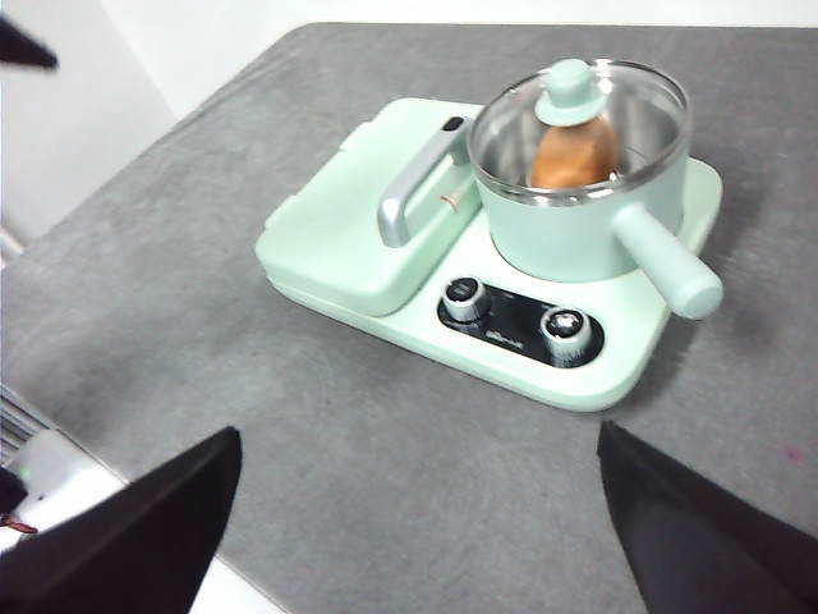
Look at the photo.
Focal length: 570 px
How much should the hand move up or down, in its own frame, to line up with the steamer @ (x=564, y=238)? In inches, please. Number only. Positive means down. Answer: 1.3
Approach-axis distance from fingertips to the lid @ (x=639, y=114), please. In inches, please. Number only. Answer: 14.0
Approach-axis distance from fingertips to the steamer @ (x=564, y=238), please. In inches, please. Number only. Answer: 11.6
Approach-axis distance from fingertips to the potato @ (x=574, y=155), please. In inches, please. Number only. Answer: 12.7
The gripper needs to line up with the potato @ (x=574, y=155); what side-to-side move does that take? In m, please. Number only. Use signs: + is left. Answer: -0.111
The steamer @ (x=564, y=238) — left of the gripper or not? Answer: No.
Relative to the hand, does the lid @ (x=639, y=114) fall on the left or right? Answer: right
